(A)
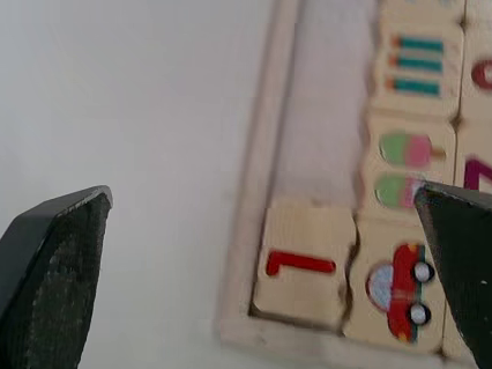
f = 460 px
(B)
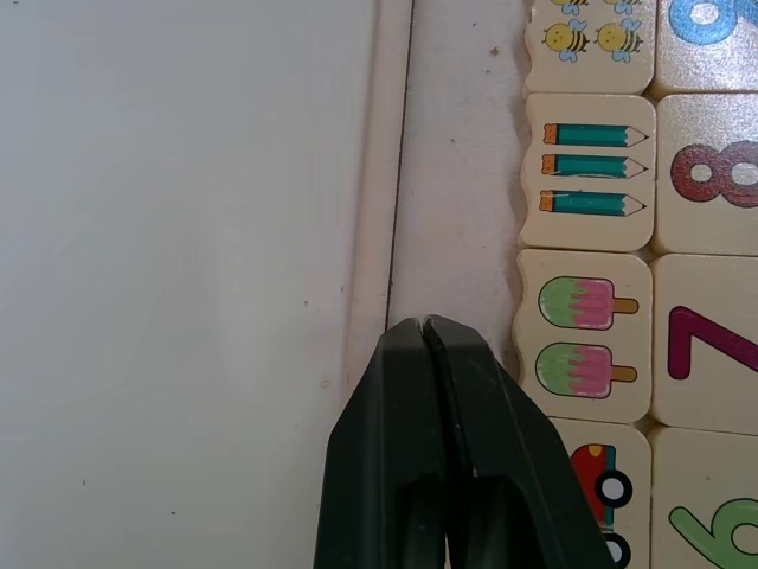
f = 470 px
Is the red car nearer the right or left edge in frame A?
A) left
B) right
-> B) right
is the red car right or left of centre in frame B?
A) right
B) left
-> A) right
